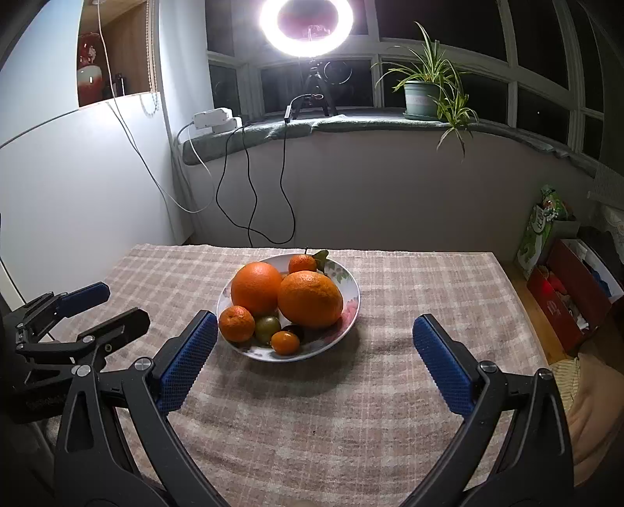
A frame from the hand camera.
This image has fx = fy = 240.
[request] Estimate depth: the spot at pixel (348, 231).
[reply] 71.3 centimeters
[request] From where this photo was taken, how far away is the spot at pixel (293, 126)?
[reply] 56.3 centimeters
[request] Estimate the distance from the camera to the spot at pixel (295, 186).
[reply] 65.6 centimeters
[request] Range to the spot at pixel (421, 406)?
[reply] 17.9 centimeters
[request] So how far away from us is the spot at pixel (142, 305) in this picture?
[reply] 32.8 centimeters
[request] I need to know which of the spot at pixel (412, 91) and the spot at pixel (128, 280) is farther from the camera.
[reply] the spot at pixel (412, 91)
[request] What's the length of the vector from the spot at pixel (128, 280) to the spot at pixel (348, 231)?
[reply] 59.9 centimeters
